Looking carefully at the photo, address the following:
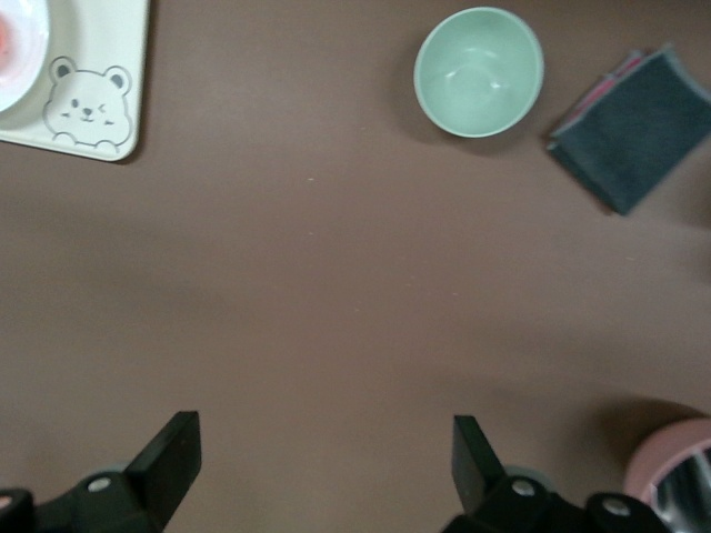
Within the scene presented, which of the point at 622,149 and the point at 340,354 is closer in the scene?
the point at 622,149

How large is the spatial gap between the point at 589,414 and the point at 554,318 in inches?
5.07

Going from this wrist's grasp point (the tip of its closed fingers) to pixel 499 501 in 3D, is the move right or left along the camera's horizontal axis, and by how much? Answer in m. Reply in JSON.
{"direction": "right", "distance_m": 0.044}

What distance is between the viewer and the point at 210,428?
57.6cm

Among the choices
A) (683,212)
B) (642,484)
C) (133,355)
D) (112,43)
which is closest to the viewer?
(642,484)

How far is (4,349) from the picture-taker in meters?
0.590

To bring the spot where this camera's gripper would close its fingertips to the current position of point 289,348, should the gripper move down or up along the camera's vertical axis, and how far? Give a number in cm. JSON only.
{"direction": "down", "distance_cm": 4.2}

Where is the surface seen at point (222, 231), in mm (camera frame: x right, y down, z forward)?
(-167, -45, 531)

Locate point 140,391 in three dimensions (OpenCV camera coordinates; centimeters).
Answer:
(-29.5, 16.7, 57.9)

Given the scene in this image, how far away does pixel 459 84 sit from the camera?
46.5 cm

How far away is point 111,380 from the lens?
0.581m

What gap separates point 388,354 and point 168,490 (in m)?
0.420

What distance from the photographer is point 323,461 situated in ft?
1.853

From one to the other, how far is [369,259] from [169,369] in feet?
1.005

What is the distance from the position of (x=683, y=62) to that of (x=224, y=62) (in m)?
0.498

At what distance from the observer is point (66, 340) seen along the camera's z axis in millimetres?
578

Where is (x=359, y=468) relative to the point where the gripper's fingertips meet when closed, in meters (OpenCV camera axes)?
(0.012, 0.202, 0.396)

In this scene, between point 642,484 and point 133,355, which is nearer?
point 642,484

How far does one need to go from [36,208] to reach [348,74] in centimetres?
43.6

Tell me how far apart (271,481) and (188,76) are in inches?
20.80

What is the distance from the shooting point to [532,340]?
50.8 cm

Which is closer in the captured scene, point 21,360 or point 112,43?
point 112,43

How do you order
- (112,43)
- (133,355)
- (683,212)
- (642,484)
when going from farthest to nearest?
(133,355)
(112,43)
(683,212)
(642,484)

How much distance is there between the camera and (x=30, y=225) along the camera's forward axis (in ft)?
1.826

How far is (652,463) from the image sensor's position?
439mm

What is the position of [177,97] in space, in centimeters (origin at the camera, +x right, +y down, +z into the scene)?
(-21.6, -20.5, 51.1)

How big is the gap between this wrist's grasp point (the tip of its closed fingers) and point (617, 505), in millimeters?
97
